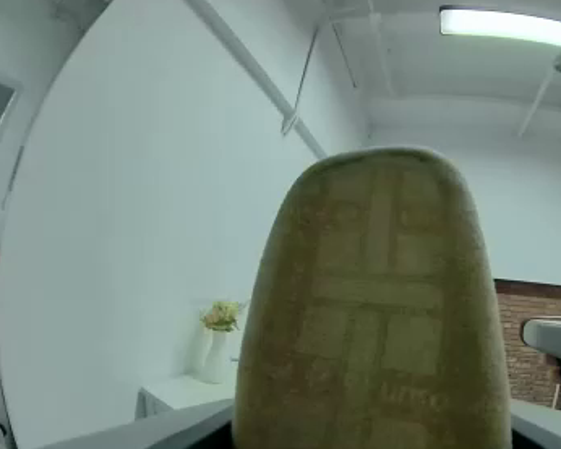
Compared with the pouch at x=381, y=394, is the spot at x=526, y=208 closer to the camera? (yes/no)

no

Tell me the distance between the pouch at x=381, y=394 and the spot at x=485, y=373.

2.9 cm

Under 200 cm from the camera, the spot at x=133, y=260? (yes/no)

yes

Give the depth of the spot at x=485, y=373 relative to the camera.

3.9 cm

